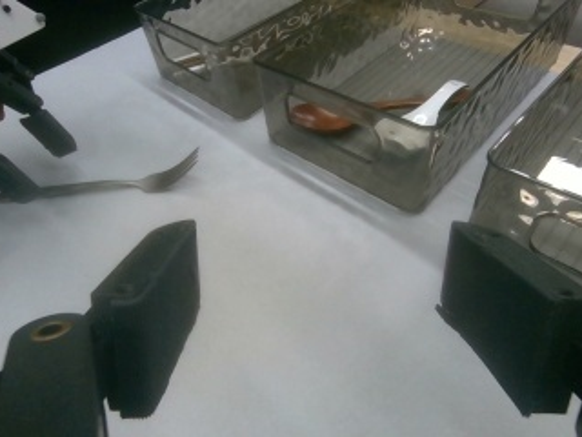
What's the depth to the point at 188,132? No need to be exact. Reply in plain English. -> Seen from the camera, the point at 188,132 lies at a depth of 376 millimetres.
From where the camera sits, does the point at 184,365 lie nearer than the point at 51,299? Answer yes or no. -> yes
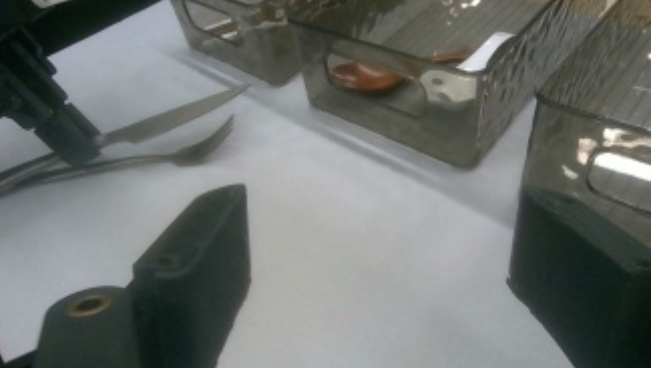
What's the depth to the point at 481,342? No need to be exact. Reply in plain English. -> Seen from the camera, the point at 481,342 lies at a depth of 211 millimetres.
From where the camera sits, does the point at 515,155 lie nearer than the point at 615,336? Answer yes or no. -> no
